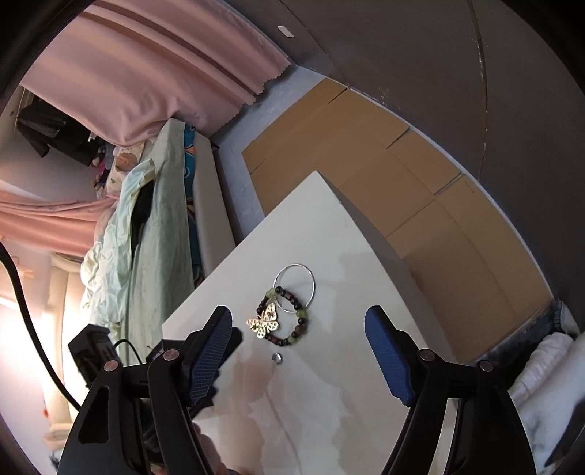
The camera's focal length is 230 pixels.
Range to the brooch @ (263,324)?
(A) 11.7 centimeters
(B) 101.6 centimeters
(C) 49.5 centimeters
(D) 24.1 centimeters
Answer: D
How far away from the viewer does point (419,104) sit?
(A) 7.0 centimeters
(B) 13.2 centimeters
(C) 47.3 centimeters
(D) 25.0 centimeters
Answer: C
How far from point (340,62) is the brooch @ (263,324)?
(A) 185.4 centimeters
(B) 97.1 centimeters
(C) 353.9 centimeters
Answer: B
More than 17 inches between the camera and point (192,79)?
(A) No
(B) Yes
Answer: B
